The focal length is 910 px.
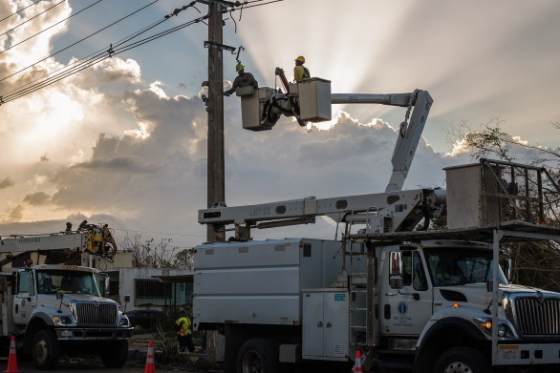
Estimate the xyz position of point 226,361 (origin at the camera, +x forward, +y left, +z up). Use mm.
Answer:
(17291, 1013, -3341)

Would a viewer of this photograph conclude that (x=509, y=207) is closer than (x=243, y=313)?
Yes

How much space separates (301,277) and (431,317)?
2893 millimetres

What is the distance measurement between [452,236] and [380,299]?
69.0 inches

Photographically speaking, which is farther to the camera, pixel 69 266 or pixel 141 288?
pixel 141 288

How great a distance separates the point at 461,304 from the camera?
13.8 metres

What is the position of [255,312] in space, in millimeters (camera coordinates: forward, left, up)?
(16802, 452, -2340)

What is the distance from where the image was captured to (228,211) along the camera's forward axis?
18890mm

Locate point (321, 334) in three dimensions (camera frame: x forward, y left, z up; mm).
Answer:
(15587, -714, -2546)

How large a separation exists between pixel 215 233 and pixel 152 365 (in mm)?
3789

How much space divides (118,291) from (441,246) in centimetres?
3827

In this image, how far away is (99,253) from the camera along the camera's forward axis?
23.7m

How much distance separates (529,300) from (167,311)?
3551cm

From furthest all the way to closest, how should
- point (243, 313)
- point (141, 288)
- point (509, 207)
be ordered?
point (141, 288) → point (243, 313) → point (509, 207)

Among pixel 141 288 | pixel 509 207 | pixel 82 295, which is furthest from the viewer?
pixel 141 288

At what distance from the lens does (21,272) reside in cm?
2297

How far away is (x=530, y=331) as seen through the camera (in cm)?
1351

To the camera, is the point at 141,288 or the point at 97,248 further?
the point at 141,288

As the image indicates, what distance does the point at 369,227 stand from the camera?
50.9ft

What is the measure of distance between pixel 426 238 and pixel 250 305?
394 cm

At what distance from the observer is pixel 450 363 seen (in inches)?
524

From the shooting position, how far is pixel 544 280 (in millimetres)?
18668

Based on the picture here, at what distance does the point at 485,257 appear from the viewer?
14.9 metres
